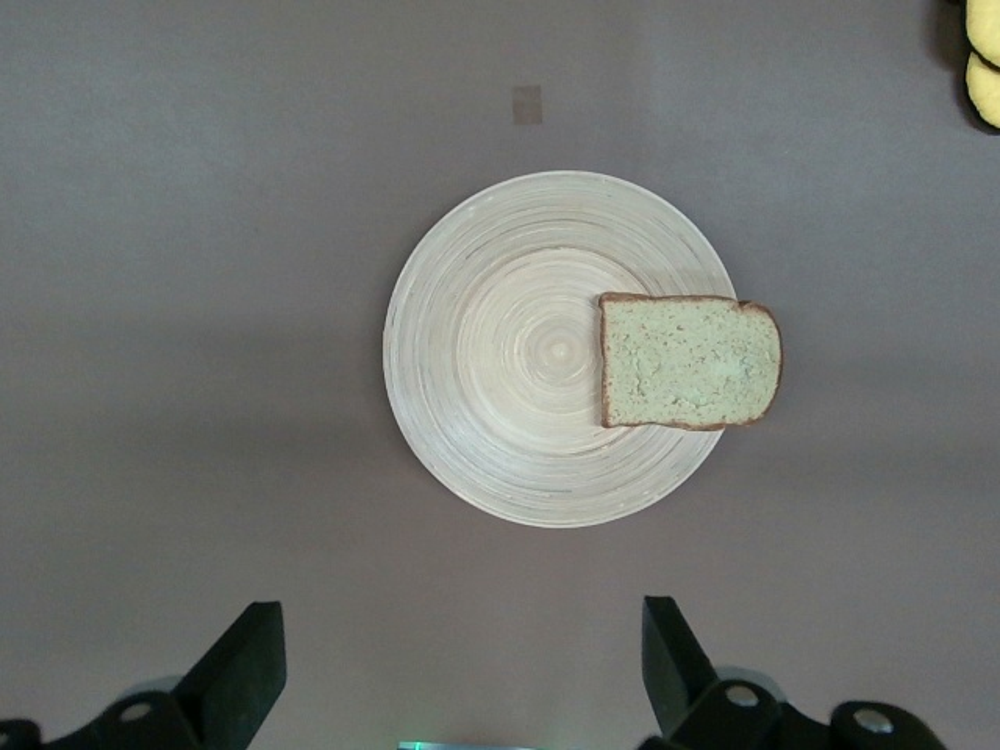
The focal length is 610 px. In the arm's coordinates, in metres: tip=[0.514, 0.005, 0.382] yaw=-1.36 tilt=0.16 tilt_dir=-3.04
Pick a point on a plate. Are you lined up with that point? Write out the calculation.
Plate: at (491, 355)
Going straight down, the gripper lands at: (500, 345)
Error right in the picture ≈ -0.008 m
Error up in the picture ≈ -0.010 m
Picture right, in the arm's axes = (cos(yaw), sin(yaw)) = (cos(-1.36), sin(-1.36)) = (0.209, -0.978)
Picture up, in the arm's axes = (-sin(yaw), cos(yaw)) = (0.978, 0.209)
Move = error right × picture right + error up × picture up = -0.008 × (0.209, -0.978) + (-0.010) × (0.978, 0.209) = (-0.011, 0.006) m
New position = tip + move = (0.514, 0.005) + (-0.011, 0.006) = (0.503, 0.011) m
Distance to move = √((-0.011)² + 0.006²) = 0.013 m
Lined up (within 0.02 m)? 0.013 < 0.02, so yes
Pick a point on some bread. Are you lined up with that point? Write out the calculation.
Bread: at (692, 363)
Going straight down, the gripper lands at: (500, 345)
Error right in the picture ≈ 0.157 m
Error up in the picture ≈ -0.009 m
Picture right, in the arm's axes = (cos(yaw), sin(yaw)) = (cos(-1.36), sin(-1.36)) = (0.209, -0.978)
Picture up, in the arm's axes = (-sin(yaw), cos(yaw)) = (0.978, 0.209)
Move = error right × picture right + error up × picture up = 0.157 × (0.209, -0.978) + (-0.009) × (0.978, 0.209) = (0.024, -0.155) m
New position = tip + move = (0.514, 0.005) + (0.024, -0.155) = (0.538, -0.150) m
Distance to move = √(0.024² + (-0.155)²) = 0.157 m
Lined up (within 0.02 m)? 0.157 ≥ 0.02, so no
